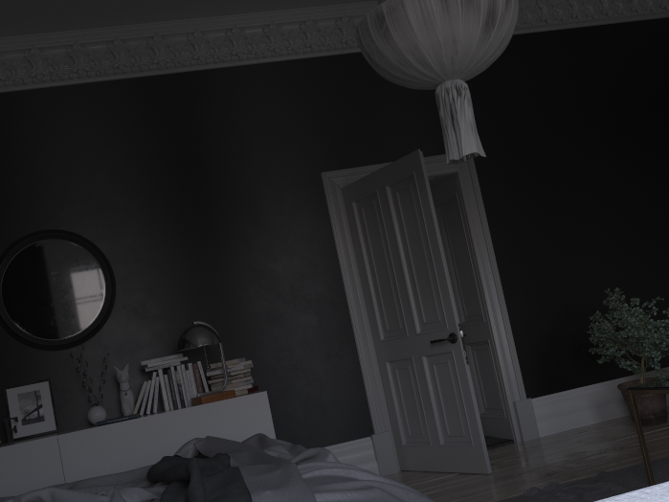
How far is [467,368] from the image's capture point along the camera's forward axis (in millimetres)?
6073

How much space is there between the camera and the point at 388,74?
4.18m

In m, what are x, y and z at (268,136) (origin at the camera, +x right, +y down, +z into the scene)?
(-0.55, -0.94, 7.04)

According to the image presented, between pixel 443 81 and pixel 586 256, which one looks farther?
pixel 586 256

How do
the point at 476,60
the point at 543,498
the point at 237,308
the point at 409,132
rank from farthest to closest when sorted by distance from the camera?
the point at 409,132
the point at 237,308
the point at 543,498
the point at 476,60

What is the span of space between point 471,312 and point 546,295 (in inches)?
26.4

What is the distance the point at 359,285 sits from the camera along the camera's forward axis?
7046 mm

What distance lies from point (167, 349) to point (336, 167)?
2069mm

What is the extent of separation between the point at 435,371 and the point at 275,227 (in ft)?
5.72

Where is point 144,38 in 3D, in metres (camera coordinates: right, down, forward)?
(-1.52, -1.70, 6.82)

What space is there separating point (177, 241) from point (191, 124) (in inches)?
38.5

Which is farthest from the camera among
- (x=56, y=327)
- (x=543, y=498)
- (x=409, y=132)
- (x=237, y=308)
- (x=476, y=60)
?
(x=409, y=132)

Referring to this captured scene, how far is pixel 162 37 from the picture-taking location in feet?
22.5

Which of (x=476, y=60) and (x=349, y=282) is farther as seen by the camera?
(x=349, y=282)

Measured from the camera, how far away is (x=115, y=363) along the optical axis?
21.0 feet

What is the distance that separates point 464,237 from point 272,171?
1.85m

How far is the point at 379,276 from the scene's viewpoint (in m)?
6.86

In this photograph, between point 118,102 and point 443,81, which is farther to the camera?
point 118,102

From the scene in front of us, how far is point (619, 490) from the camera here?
4.73 metres

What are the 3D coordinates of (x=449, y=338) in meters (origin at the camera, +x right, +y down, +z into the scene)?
(0.82, 0.63, 6.11)

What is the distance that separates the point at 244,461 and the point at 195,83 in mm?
4057

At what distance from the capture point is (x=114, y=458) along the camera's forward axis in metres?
5.66

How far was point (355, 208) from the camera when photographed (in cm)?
702
